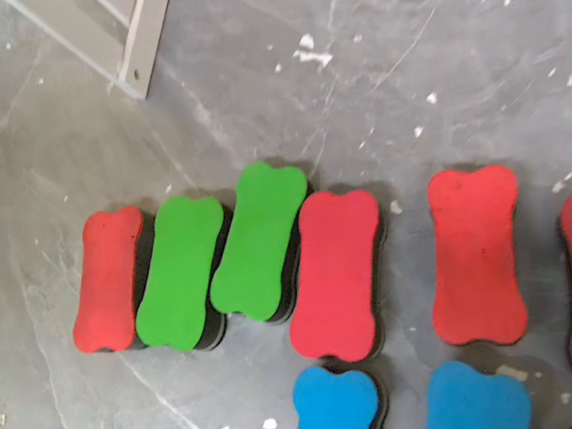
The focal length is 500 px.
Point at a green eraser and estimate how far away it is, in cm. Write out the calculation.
Location: (251, 290)
Endpoints: (248, 316), (270, 166)
Span in pixels = √((270 − 248)² + (316 − 166)²) = 152 px
Physical span ≈ 6.9 cm
Depth = focal length × physical span / span in pixels = 500 × 6.9 / 152 = 22.7 cm
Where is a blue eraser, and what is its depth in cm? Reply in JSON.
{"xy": [480, 408], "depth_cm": 19.6}
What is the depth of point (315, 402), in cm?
21.4
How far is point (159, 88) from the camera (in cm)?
31.0
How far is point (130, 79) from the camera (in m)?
0.296
